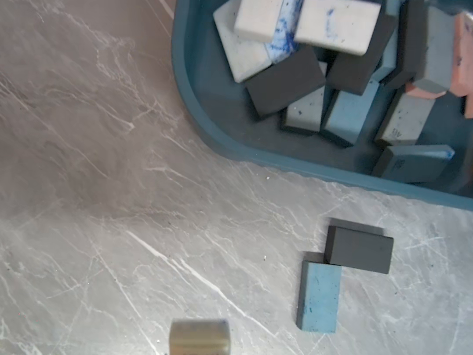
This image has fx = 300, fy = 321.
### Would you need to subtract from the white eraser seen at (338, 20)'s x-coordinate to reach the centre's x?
yes

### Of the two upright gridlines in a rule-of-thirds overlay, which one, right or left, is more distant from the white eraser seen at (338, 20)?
left

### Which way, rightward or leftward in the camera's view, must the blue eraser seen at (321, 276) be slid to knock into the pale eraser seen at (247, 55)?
leftward

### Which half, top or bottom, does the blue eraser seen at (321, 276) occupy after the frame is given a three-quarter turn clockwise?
top

